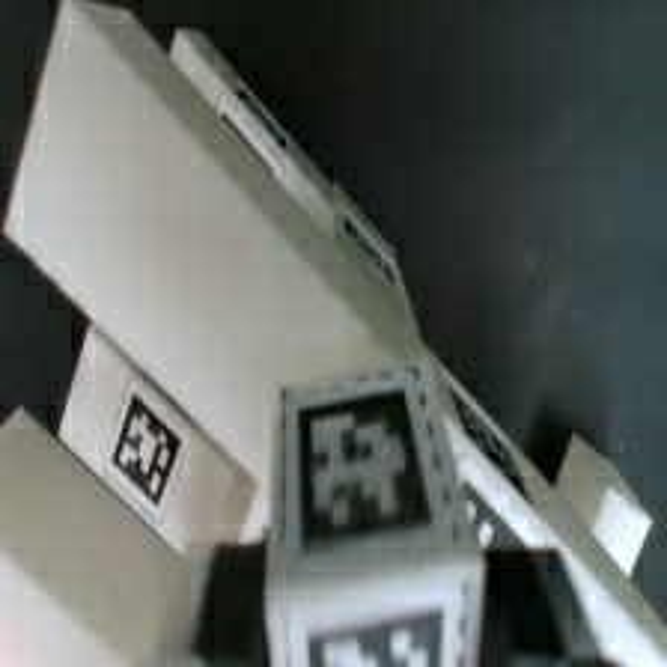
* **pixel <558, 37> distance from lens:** 18 centimetres.
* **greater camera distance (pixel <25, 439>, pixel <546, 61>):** Pixel <546, 61>.
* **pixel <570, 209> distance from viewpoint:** 20 centimetres.
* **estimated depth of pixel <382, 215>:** 19 centimetres.
